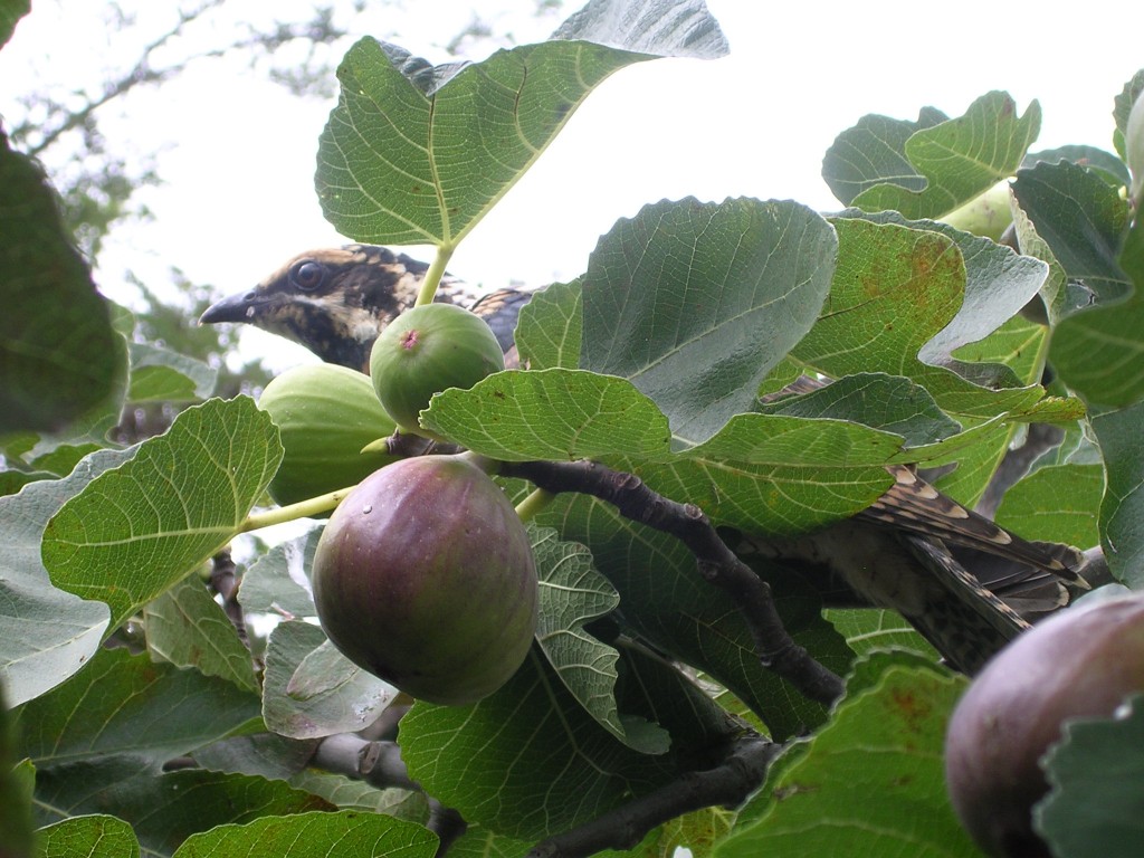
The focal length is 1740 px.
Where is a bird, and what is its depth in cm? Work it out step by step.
Position in the image: (838, 560)
Opposite edges: (275, 272), (1044, 615)
Size in pixels = √((1044 - 275)² + (615 - 272)²) = 842 px
Real size ≈ 23.2 cm
Distance = focal length · real size / size in pixels = 1740 · 23.2 / 842 = 47.9 cm
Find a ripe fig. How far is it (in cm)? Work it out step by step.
Position in the image: (429, 579)
Opposite edges: (390, 465), (470, 701)
Size in pixels = √((470 - 390)² + (701 - 465)²) = 249 px
Real size ≈ 5.2 cm
Distance = focal length · real size / size in pixels = 1740 · 5.2 / 249 = 36.3 cm
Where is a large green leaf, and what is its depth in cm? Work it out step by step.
Position in the image: (552, 749)
Opposite edges: (410, 773), (723, 718)
Size in pixels = √((723 - 410)² + (773 - 718)²) = 318 px
Real size ≈ 8.1 cm
Distance = focal length · real size / size in pixels = 1740 · 8.1 / 318 = 44.3 cm
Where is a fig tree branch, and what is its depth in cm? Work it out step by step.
Position in the image: (707, 561)
Opposite edges: (535, 461), (841, 684)
Size in pixels = √((841 - 535)² + (684 - 461)²) = 379 px
Real size ≈ 8.8 cm
Distance = focal length · real size / size in pixels = 1740 · 8.8 / 379 = 40.4 cm
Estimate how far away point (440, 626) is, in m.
0.355
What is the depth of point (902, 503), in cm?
48.3
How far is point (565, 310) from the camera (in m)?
0.415
